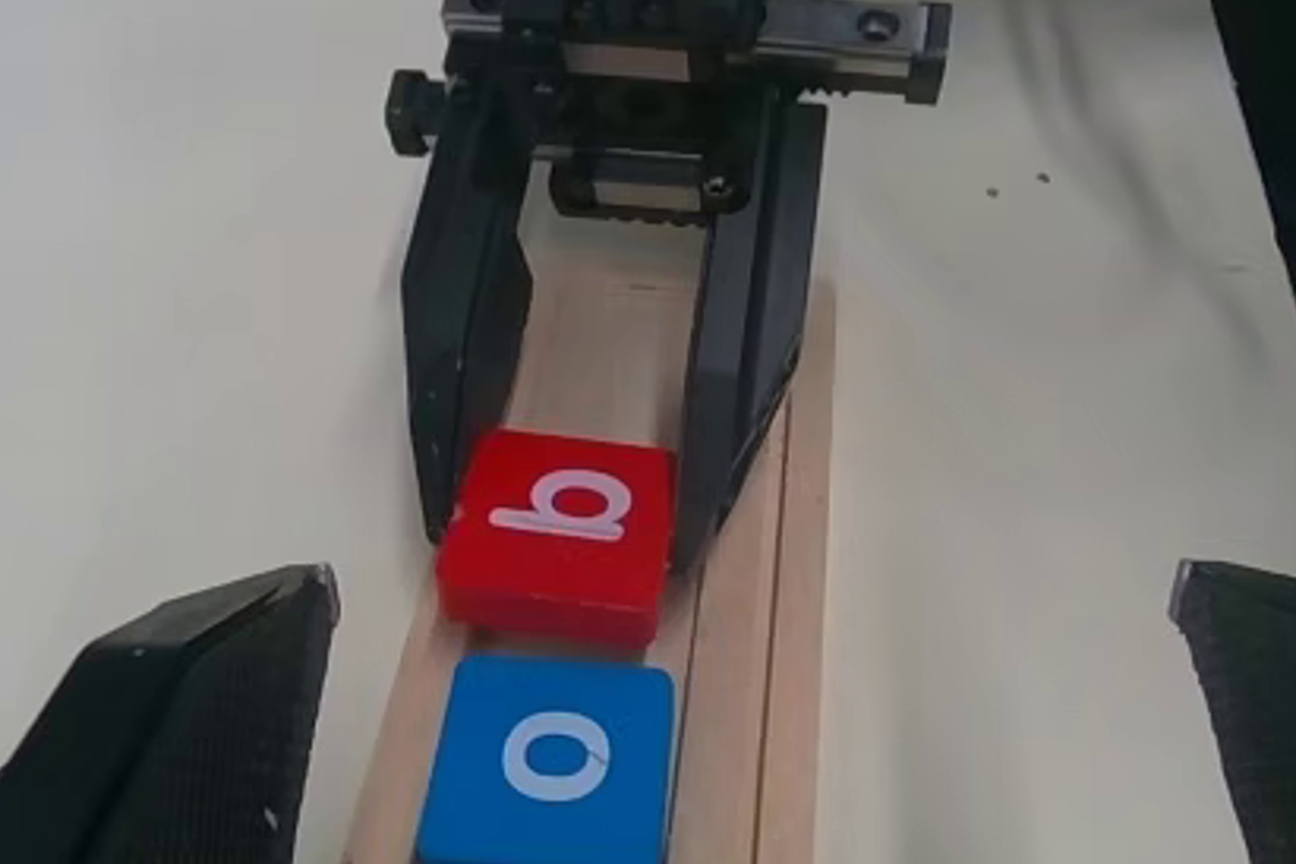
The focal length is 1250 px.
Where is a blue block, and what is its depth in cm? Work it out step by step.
Location: (547, 802)
Edges: (432, 768), (665, 786)
Apparent span = √((665 − 432)² + (786 − 768)²) = 234 px
Physical span ≈ 3.0 cm
Depth = focal length × physical span ÷ apparent span = 1250 × 3.0 ÷ 234 = 16.0 cm
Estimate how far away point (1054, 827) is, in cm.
17.3
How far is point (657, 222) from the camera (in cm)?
22.5
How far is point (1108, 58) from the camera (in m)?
0.307
